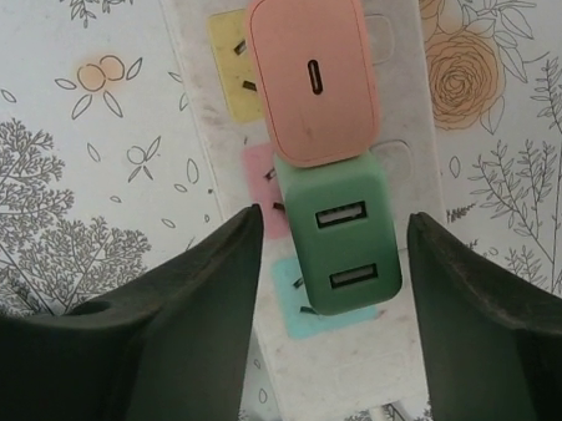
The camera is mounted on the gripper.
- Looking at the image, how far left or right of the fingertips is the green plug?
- 0.002m right, roughly.
